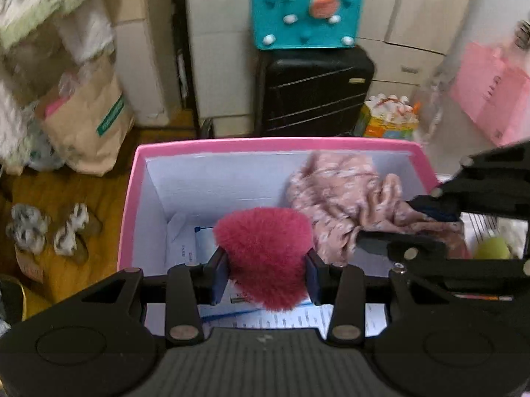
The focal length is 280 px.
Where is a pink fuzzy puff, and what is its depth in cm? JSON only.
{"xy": [266, 242], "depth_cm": 14.7}
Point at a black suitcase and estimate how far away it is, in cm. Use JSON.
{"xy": [310, 92], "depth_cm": 76.6}
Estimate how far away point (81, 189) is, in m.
1.02
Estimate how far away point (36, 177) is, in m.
1.02
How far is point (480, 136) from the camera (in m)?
0.80
